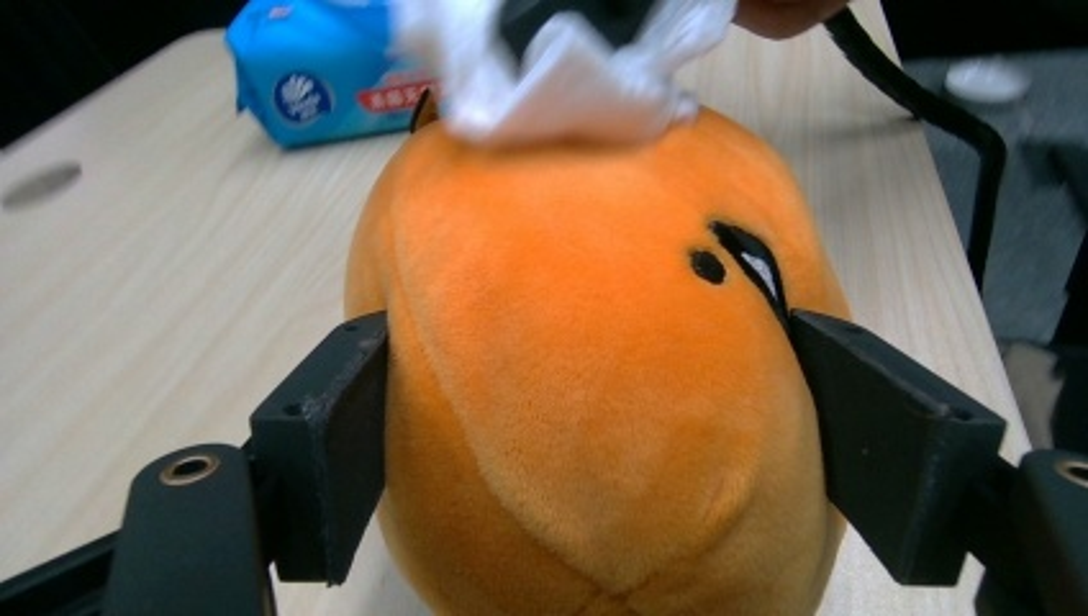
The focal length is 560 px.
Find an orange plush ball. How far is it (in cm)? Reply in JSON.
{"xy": [586, 275], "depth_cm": 7.3}
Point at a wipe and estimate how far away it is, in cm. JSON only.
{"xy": [586, 91], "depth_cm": 9.3}
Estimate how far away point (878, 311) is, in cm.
19.1
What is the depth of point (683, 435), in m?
0.066
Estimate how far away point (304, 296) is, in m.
0.246
